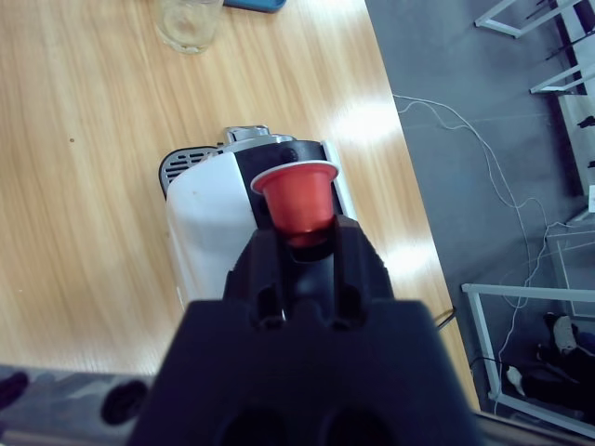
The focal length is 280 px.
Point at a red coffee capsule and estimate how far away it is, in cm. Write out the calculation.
Position in the image: (295, 195)
Edge pixels: (294, 163), (294, 246)
Size in pixels = 246 - 163 = 83 px
Real size ≈ 3.3 cm
Distance = focal length · real size / size in pixels = 280 · 3.3 / 83 = 11.1 cm
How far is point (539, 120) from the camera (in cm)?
242.6
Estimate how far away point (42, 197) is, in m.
0.251
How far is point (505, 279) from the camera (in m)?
1.923
